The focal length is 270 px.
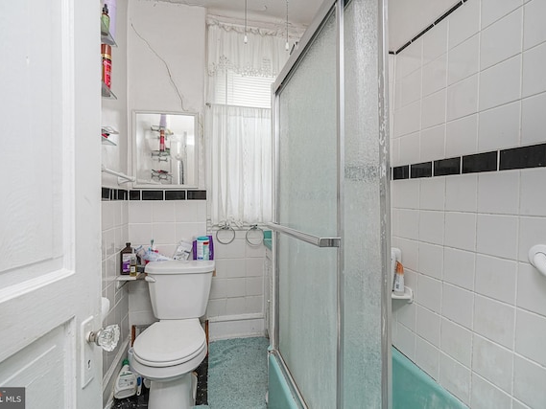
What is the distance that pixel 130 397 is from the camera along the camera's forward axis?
159 cm

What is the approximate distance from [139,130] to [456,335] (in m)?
2.19

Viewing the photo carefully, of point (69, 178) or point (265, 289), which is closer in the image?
point (69, 178)

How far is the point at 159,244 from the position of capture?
204cm

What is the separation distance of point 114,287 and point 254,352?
1104 millimetres

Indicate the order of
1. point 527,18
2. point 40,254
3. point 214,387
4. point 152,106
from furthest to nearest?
point 152,106 → point 214,387 → point 527,18 → point 40,254

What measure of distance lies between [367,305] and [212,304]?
181 cm

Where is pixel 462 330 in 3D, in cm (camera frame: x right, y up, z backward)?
(73, -49, -108)

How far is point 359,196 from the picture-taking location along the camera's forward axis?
27.8 inches

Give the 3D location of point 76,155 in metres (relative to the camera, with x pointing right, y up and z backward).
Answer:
(-0.39, 0.10, -0.53)

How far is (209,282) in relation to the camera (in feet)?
6.11

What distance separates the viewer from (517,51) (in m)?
0.89

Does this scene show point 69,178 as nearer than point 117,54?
Yes

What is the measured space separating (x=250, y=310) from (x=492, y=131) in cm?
201

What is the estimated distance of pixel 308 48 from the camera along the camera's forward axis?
3.35 feet

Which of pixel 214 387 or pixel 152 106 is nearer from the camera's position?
pixel 214 387

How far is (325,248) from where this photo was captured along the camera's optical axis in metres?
0.86

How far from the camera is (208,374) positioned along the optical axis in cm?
180

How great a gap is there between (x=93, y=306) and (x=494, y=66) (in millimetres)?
1407

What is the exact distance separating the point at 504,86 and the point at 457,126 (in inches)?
7.9

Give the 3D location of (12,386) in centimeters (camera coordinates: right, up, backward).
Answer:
(-38, -27, -40)

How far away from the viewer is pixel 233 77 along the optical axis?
2246 millimetres

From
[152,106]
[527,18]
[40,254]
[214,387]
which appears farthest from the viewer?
[152,106]
